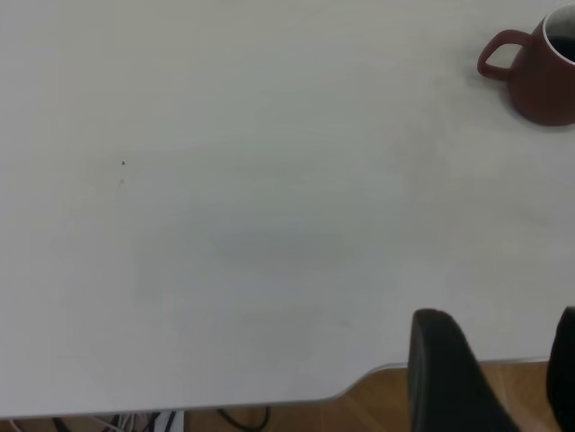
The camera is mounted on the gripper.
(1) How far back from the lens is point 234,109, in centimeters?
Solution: 57.8
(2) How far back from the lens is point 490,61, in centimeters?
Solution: 60.3
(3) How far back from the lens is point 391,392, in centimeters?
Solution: 118.9
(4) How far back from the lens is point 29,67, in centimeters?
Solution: 60.1
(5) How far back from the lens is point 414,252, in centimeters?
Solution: 50.8
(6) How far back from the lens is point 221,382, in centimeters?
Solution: 45.8
